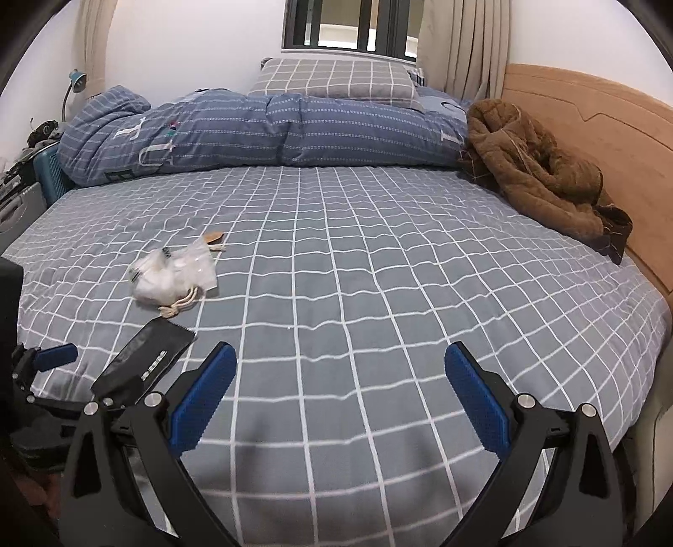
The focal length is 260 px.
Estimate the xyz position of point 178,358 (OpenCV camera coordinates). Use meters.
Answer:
(-0.143, 0.074, 0.185)

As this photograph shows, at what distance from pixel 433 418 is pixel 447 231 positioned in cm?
31.9

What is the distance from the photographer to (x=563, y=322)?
23.7 centimetres

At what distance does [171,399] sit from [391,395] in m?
0.16

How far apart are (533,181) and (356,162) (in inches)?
20.55

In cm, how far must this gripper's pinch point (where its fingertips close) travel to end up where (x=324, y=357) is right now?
8.8

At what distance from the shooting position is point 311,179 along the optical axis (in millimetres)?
615

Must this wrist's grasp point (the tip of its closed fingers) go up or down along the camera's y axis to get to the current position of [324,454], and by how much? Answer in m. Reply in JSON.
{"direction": "down", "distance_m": 0.083}

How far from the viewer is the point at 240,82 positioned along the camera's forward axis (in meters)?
0.87

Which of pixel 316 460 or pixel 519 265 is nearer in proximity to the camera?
pixel 316 460

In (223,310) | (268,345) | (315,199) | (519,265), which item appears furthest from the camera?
(315,199)

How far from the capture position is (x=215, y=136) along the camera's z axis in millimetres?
595

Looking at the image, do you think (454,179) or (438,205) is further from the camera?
(454,179)

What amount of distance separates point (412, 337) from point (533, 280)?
236 mm

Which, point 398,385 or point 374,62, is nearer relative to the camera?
point 398,385

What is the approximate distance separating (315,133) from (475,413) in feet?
2.43

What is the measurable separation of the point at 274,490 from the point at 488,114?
0.97m

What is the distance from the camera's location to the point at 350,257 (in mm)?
327

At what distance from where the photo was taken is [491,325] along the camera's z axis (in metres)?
0.25

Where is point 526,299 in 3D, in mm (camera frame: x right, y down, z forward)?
(239, 33, 275)

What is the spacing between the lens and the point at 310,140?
2.166 feet

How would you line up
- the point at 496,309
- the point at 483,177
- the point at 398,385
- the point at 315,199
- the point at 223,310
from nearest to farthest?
the point at 398,385 < the point at 223,310 < the point at 496,309 < the point at 315,199 < the point at 483,177

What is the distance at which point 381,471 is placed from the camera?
134mm

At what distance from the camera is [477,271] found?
322 mm

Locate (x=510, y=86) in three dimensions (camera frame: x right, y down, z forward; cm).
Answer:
(83.9, -93.8, 83.3)

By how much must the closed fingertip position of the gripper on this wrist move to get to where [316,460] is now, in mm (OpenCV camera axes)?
(-18, 85, 7)

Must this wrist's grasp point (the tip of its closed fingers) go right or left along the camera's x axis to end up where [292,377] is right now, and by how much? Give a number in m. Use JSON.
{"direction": "left", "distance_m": 0.041}
